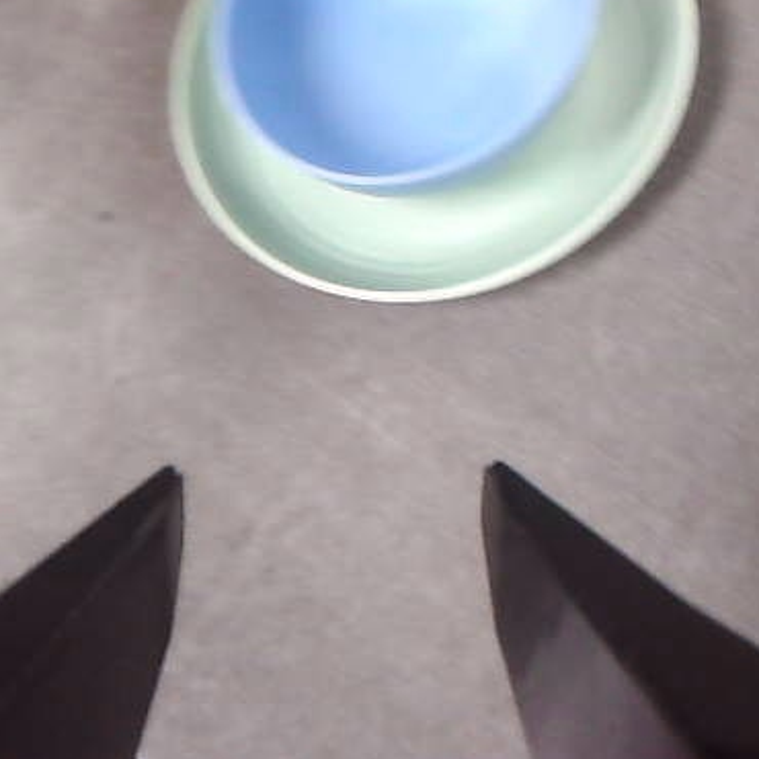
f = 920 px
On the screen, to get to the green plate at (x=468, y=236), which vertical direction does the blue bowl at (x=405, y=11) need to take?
down

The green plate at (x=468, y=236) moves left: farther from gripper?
no

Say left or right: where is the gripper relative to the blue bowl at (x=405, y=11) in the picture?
left

